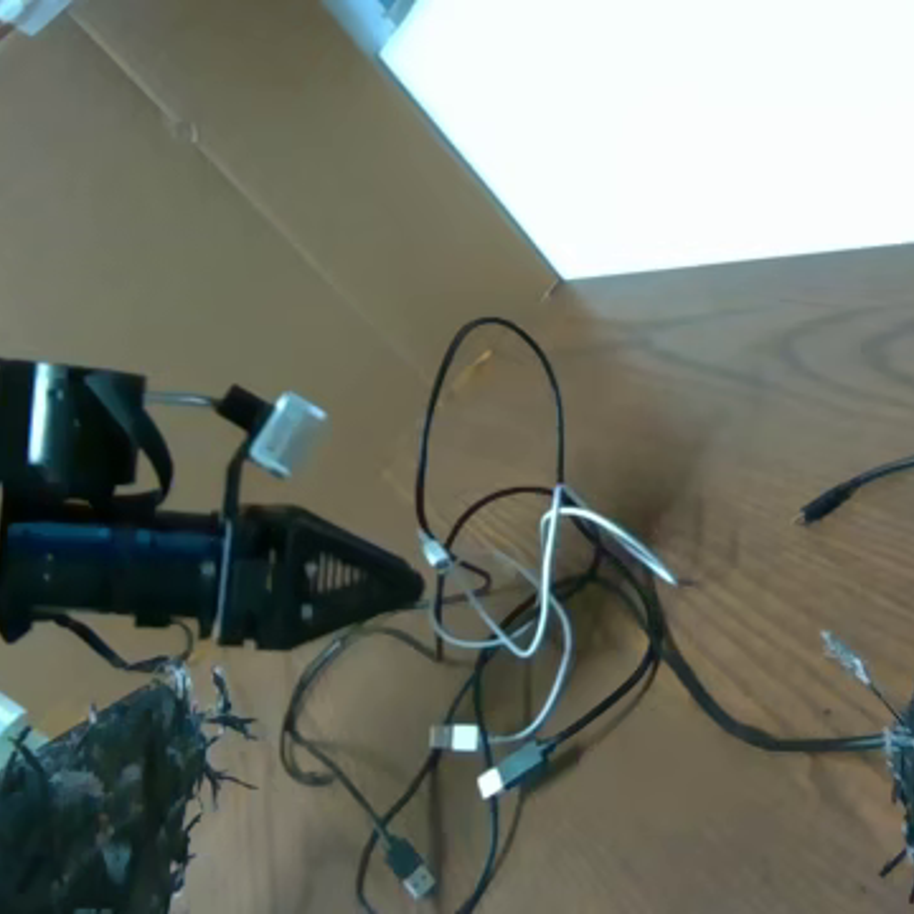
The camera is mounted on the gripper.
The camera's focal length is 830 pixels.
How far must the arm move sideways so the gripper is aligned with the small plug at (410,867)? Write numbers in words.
sixty-seven millimetres to the left
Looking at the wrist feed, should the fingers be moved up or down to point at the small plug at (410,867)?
down
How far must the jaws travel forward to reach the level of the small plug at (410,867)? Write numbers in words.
two hundred forty-three millimetres
